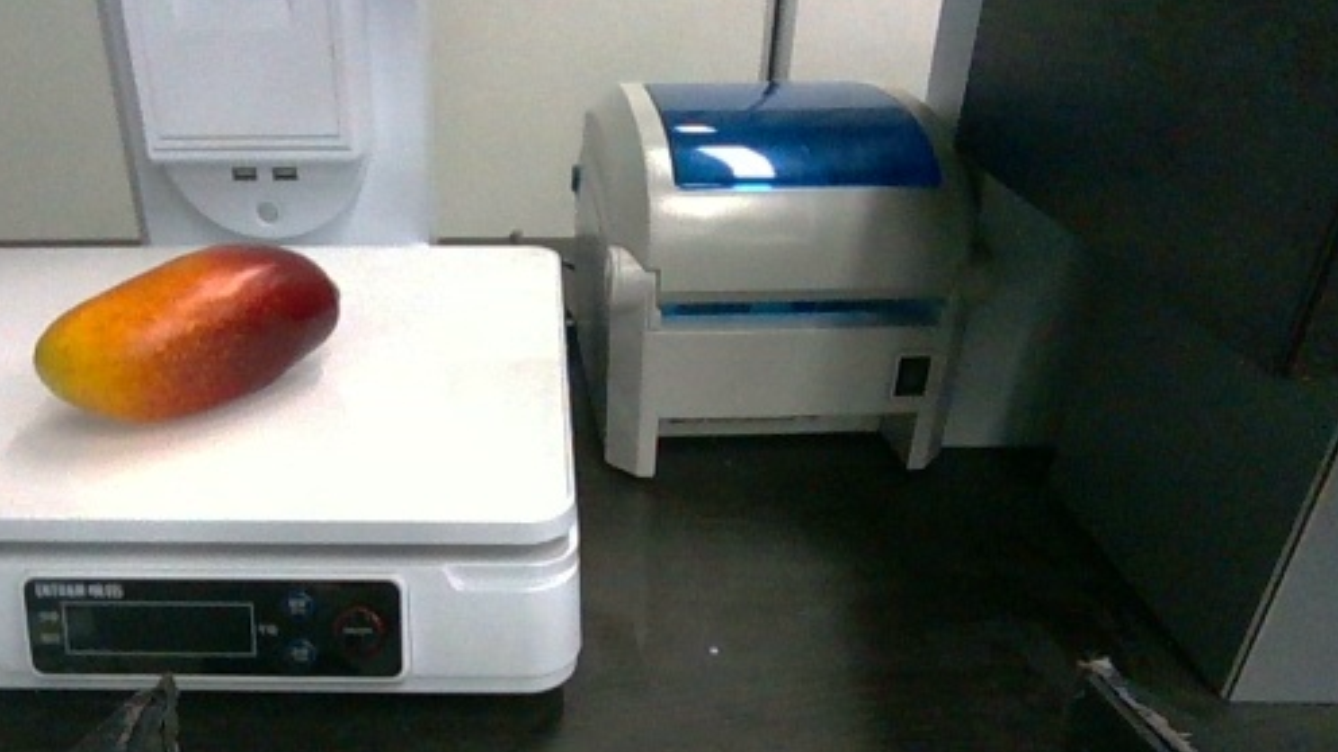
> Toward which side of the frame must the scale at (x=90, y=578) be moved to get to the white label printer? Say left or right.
right
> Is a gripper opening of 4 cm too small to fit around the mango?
yes
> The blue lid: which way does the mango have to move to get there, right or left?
right
